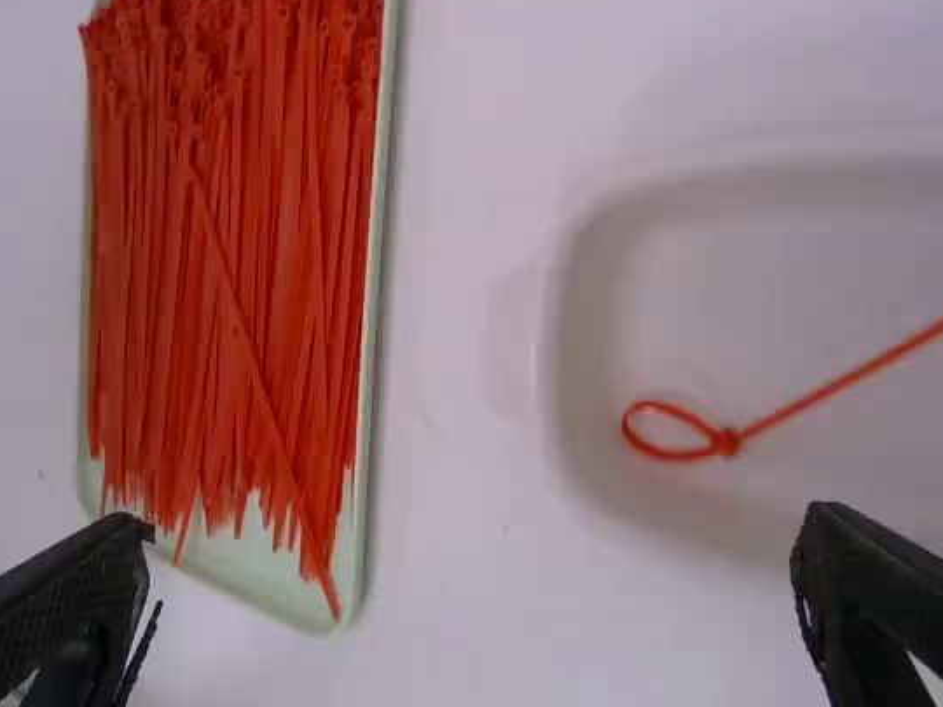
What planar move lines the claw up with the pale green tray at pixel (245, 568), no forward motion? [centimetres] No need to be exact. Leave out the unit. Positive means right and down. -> [-14, 25]
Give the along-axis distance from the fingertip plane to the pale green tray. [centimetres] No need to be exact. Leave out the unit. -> 23
